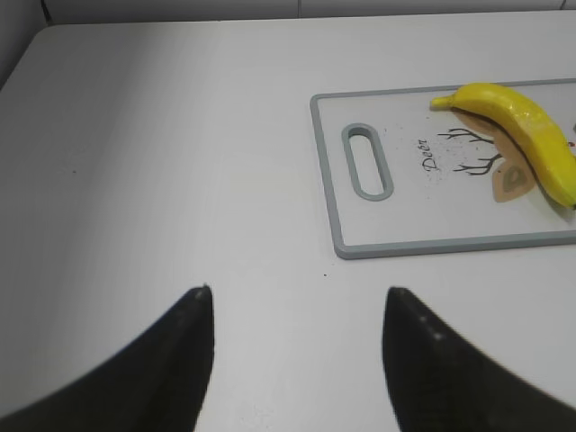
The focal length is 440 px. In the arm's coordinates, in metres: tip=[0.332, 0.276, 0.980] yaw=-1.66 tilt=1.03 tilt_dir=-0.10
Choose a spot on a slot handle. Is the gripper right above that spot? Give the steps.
Slot handle: pixel (368, 161)
Where the gripper would land: below the image
Gap right in the image ≈ 0.080 m
Gap up in the image ≈ 0.273 m
Image right, in the arm's axes = (cos(yaw), sin(yaw)) = (cos(-1.66), sin(-1.66)) = (-0.089, -0.996)
Image up, in the arm's axes = (-sin(yaw), cos(yaw)) = (0.996, -0.089)
Move = gap right · image right + gap up · image up = 0.080 · (-0.089, -0.996) + 0.273 · (0.996, -0.089) = (0.265, -0.104) m
New position = tip + move = (0.332, 0.276) + (0.265, -0.104) = (0.597, 0.172) m
Distance to move = √(0.265² + (-0.104)²) = 0.285 m
Lined up (within 0.02 m)? 0.285 ≥ 0.02, so no
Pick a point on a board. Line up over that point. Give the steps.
Board: pixel (423, 246)
Where the gripper would land: below the image
Gap right in the image ≈ 0.117 m
Gap up in the image ≈ 0.166 m
Image right, in the arm's axes = (cos(yaw), sin(yaw)) = (cos(-1.66), sin(-1.66)) = (-0.089, -0.996)
Image up, in the arm's axes = (-sin(yaw), cos(yaw)) = (0.996, -0.089)
Move = gap right · image right + gap up · image up = 0.117 · (-0.089, -0.996) + 0.166 · (0.996, -0.089) = (0.155, -0.131) m
New position = tip + move = (0.332, 0.276) + (0.155, -0.131) = (0.487, 0.145) m
Distance to move = √(0.155² + (-0.131)²) = 0.203 m
Lined up already (within 0.02 m)? 0.203 ≥ 0.02, so no
